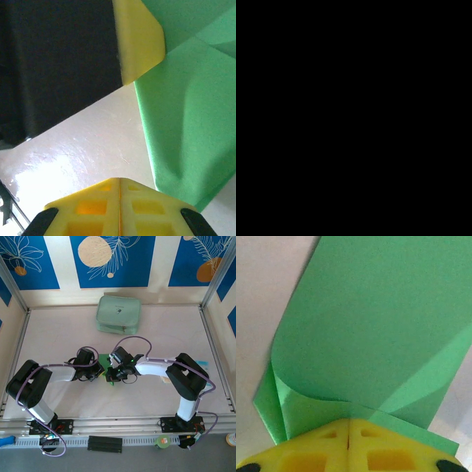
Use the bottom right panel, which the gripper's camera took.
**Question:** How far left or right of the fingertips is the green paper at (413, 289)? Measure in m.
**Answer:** right 0.021 m

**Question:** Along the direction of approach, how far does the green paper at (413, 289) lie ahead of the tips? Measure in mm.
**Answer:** 18 mm

